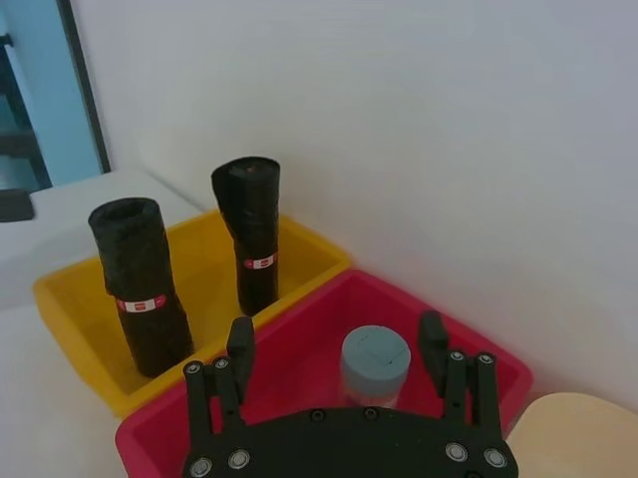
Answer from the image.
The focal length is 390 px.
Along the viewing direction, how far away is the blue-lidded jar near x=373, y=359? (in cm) Its depth is about 27.5 cm.
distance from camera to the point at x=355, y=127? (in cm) Approximately 34.5 cm.
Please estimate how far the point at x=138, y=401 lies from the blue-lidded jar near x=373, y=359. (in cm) I'd say 15.8 cm.
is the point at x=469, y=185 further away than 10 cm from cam Yes
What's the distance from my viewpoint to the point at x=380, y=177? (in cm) It's 34.6 cm away.
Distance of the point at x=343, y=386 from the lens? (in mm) Close to 286 mm.
